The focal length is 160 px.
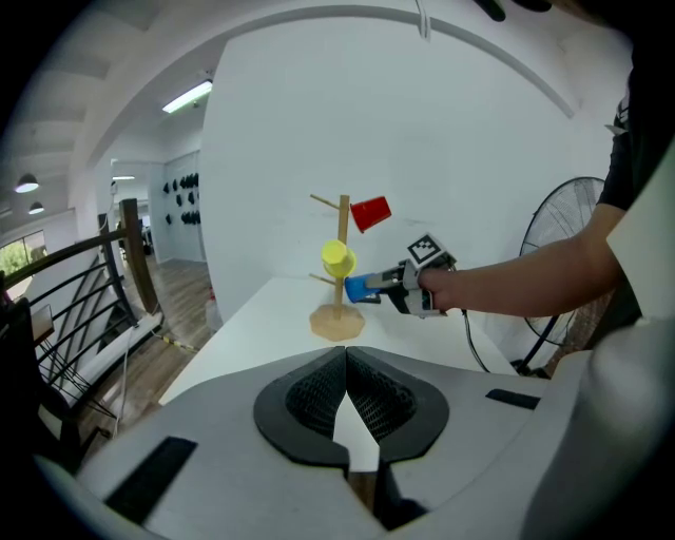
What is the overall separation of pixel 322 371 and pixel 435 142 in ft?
2.531

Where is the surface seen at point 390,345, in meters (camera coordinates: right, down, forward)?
(0.129, 0.196, 0.379)

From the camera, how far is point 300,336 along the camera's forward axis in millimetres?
390

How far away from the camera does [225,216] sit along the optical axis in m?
0.625

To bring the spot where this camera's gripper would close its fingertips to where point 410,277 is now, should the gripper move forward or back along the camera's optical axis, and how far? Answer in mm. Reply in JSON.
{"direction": "forward", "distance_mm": 180}

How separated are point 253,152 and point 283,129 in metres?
0.154

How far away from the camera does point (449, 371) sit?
0.060m

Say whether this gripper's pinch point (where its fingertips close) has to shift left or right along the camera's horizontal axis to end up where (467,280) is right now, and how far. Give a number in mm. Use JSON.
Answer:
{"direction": "right", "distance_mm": 207}

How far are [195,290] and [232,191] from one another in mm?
2163

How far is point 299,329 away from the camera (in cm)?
41.4

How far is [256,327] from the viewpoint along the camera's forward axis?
15.85 inches

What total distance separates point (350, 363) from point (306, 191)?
0.620 metres

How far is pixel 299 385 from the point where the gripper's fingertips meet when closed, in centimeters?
5.6

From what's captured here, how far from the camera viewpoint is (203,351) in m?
0.291

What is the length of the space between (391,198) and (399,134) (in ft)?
0.840

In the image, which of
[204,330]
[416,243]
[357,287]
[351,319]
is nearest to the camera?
[416,243]

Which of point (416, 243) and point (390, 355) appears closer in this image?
point (390, 355)

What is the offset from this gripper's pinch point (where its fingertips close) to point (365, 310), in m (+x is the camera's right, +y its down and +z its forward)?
(0.074, 0.083, 0.405)

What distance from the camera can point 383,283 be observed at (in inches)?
13.37

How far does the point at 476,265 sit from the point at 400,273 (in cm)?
60.5

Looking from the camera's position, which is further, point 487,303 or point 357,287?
point 357,287

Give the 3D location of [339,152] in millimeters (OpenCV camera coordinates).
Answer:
(-6, -439, 516)

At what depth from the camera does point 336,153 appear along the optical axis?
518 millimetres

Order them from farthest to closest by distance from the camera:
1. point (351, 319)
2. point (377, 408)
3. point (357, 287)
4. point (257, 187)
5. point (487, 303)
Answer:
point (257, 187), point (351, 319), point (357, 287), point (487, 303), point (377, 408)

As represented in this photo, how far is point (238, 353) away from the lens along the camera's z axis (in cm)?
31.2

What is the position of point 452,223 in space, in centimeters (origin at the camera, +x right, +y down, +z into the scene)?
(47.0, -19.6, 57.3)

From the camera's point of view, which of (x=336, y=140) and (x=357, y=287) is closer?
(x=357, y=287)
